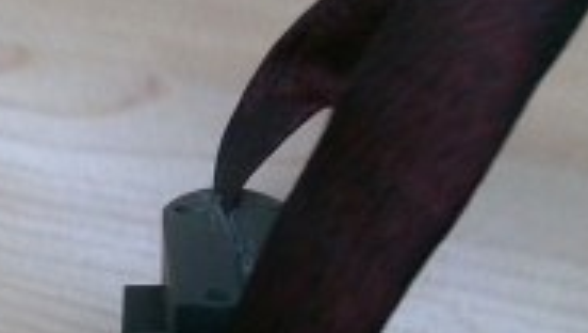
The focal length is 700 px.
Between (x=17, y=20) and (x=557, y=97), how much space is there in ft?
0.423

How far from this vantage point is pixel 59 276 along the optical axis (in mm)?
146

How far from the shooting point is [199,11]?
171mm

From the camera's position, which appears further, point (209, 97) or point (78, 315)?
point (209, 97)

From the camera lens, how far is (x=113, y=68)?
164 millimetres

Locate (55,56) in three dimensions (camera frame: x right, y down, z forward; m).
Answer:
(-0.058, -0.027, 0.163)

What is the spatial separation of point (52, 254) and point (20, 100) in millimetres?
39

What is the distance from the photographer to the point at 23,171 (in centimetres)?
15.3

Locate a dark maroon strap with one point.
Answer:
[404,152]

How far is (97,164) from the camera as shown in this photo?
0.155 m

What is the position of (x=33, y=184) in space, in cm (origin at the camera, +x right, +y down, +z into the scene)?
(-6.0, 0.4, 15.2)

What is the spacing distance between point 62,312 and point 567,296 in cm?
10.8

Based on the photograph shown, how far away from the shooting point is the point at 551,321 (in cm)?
15.5

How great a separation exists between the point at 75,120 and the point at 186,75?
0.029 meters

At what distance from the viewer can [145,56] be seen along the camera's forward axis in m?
0.166

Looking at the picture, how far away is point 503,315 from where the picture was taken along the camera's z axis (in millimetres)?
155
